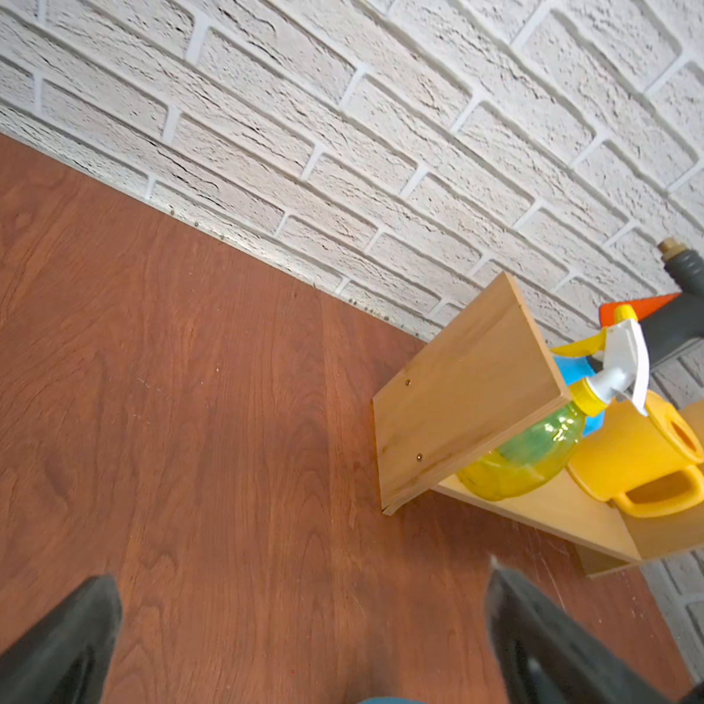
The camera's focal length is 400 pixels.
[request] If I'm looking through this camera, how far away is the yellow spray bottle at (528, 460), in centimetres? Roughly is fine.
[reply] about 36 centimetres
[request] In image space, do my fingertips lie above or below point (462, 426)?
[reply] below
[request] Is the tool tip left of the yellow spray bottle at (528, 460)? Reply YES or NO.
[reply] YES
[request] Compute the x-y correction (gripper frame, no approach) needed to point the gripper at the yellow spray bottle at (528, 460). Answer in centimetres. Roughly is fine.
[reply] 20 centimetres to the right, 15 centimetres down
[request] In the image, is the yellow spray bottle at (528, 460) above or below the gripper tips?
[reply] above
